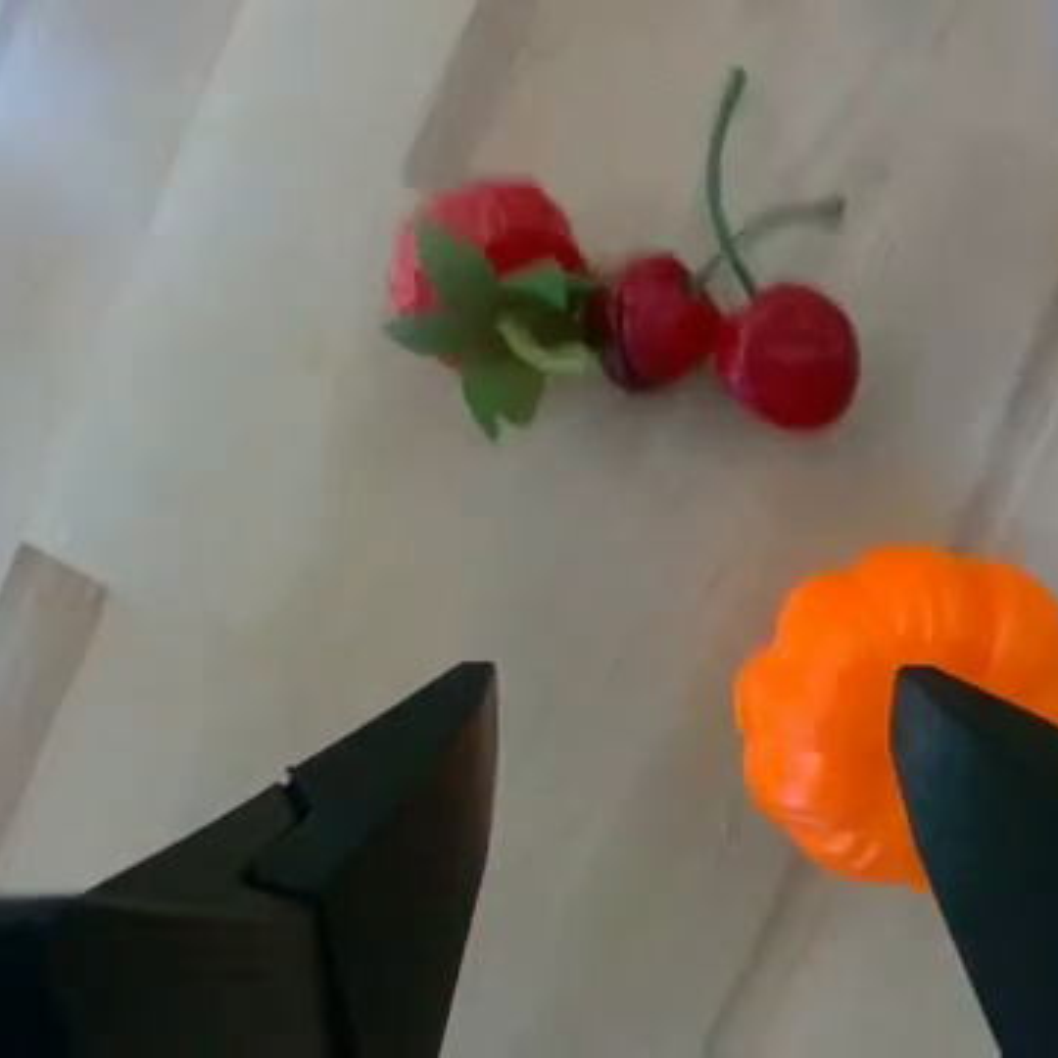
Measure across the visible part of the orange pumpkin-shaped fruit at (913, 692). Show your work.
Real size ≈ 5.0 cm
Endpoints: (773, 818), (1036, 583)
Size in the image = sqrt((1036 - 773)^2 + (818 - 583)^2) = 353 px
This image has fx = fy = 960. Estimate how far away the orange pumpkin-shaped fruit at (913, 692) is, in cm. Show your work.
Depth = focal length * real size / size in the image = 960 * 5.0 / 353 = 13.6 cm
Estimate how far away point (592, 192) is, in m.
0.171
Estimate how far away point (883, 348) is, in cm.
16.3
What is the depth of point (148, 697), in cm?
18.9
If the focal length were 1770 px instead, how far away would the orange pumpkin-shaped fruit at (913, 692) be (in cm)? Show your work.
Depth = focal length * real size / size in the image = 1770 * 5.0 / 353 = 25.1 cm
